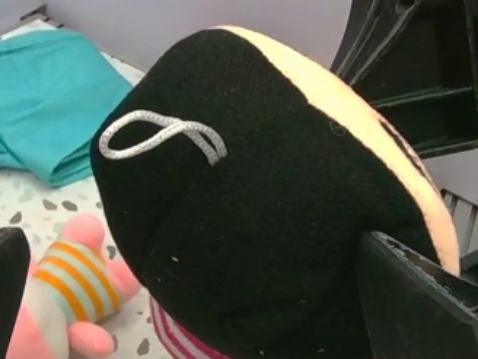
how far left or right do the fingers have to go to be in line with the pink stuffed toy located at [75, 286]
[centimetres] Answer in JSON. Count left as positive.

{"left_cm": 12.1}

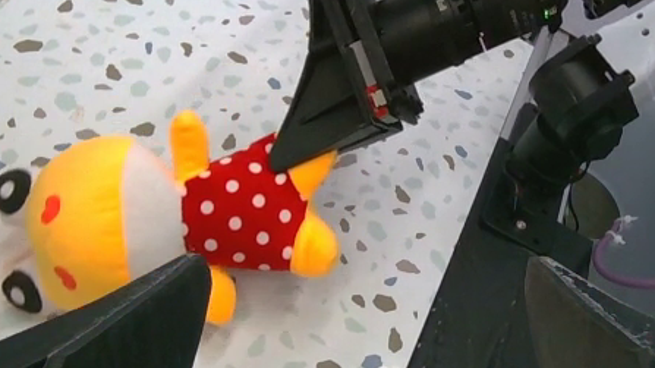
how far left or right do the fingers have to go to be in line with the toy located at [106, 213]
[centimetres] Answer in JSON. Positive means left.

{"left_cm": 15.1}

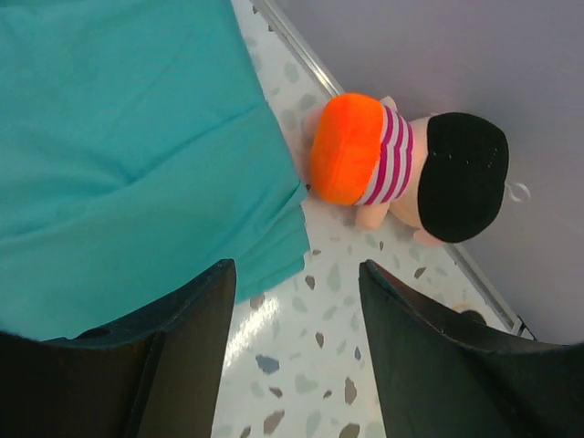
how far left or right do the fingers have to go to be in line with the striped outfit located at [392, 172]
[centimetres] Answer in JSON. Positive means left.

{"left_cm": -7.3}

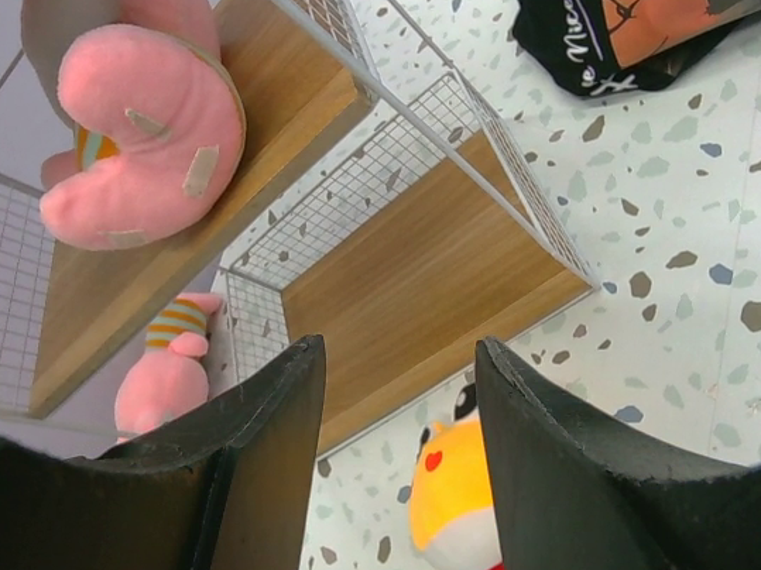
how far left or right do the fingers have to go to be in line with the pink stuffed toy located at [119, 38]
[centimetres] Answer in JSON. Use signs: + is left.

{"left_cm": 9.6}

